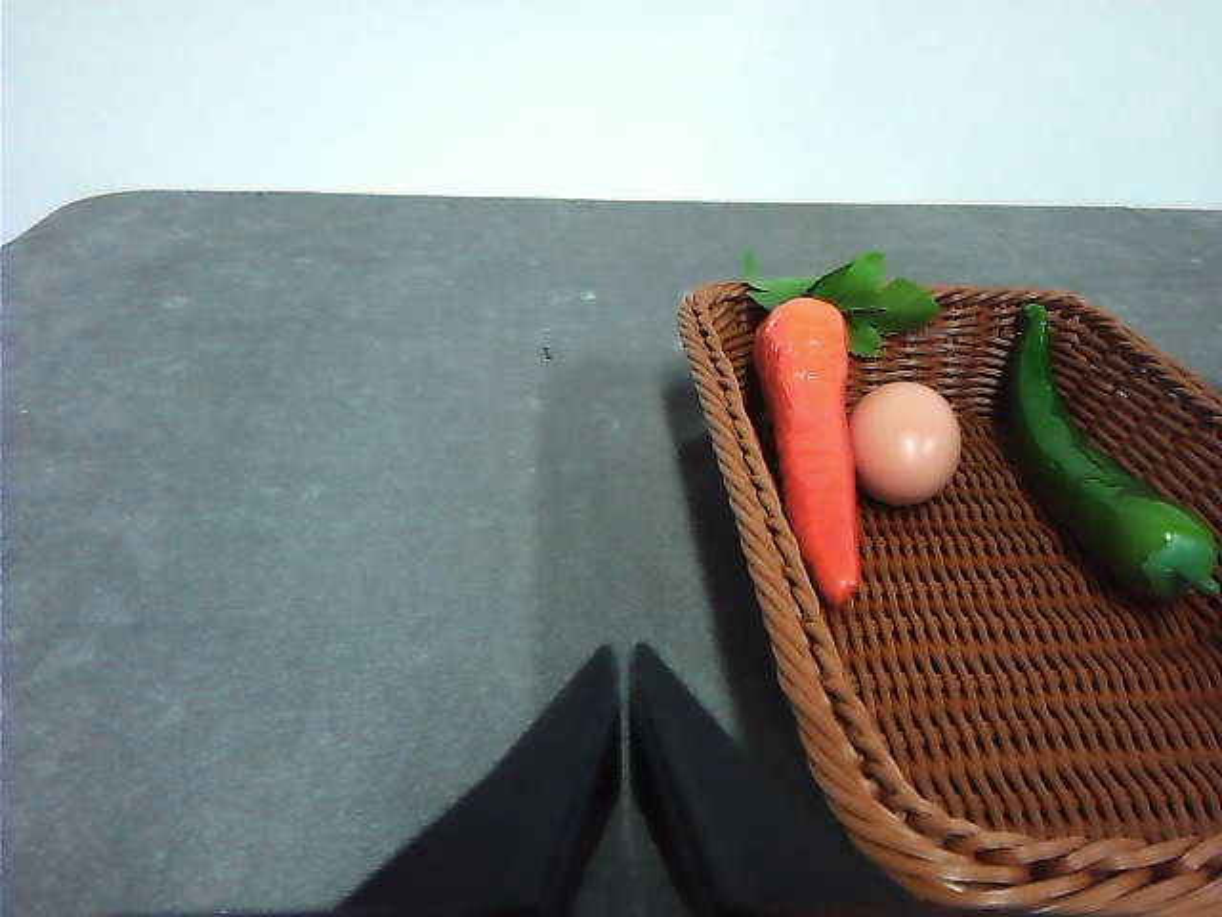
- The pale pink egg is how far from the camera? Tell me briefly.
- Estimated at 13.0 inches.
- would the pale pink egg be more than 0.66 inches across
(yes/no)
- Yes.
- whats closer to the camera the red-orange carrot or the basket
Tell me briefly.
- The basket, I think.
